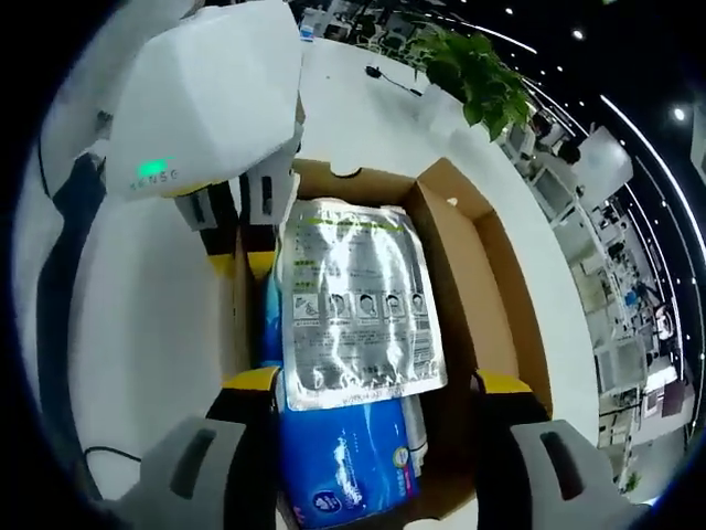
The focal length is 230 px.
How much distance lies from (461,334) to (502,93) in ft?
1.791

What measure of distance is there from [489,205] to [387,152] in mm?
211

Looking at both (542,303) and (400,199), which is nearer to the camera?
(400,199)

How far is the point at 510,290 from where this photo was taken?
0.268 meters

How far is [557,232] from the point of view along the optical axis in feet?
6.816

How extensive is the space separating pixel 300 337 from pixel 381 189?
153 mm

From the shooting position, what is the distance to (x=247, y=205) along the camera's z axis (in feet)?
0.404

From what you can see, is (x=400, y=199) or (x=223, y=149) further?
(x=400, y=199)

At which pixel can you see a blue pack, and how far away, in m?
(342, 464), 0.108 m

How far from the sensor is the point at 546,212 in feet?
5.589

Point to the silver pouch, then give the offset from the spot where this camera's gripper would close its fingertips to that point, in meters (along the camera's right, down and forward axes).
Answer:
(356, 298), offset (-0.019, -0.034, 0.036)

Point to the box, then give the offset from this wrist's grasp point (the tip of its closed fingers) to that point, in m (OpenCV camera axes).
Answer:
[487, 265], offset (0.145, -0.059, 0.152)

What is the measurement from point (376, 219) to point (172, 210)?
9.06 inches

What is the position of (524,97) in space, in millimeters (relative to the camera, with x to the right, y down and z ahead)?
(389, -425, 360)

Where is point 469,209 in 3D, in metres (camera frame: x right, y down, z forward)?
(0.137, -0.080, 0.288)

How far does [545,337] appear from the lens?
0.360m

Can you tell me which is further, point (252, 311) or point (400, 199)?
point (400, 199)

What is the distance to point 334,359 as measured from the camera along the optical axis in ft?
0.459

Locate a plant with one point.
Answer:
(474,65)

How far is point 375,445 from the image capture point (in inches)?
4.83

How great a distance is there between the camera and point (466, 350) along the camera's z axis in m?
0.158
